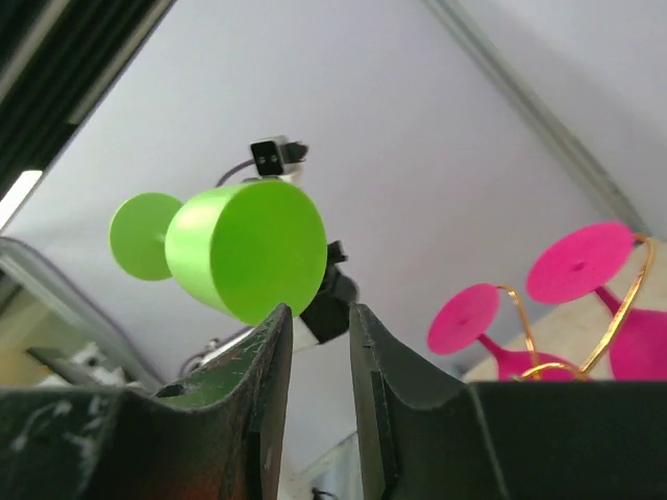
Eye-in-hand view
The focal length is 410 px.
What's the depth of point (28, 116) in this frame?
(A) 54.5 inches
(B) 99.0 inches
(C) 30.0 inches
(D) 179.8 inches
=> (B) 99.0 inches
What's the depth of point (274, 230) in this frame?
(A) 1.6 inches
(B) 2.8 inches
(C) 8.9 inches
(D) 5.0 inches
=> (C) 8.9 inches
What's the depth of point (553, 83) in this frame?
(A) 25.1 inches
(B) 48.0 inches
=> (A) 25.1 inches
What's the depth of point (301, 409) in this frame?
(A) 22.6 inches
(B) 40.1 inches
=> (B) 40.1 inches
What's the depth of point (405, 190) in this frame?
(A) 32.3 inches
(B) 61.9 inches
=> (A) 32.3 inches
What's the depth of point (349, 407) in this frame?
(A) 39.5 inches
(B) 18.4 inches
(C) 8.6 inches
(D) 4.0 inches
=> (A) 39.5 inches
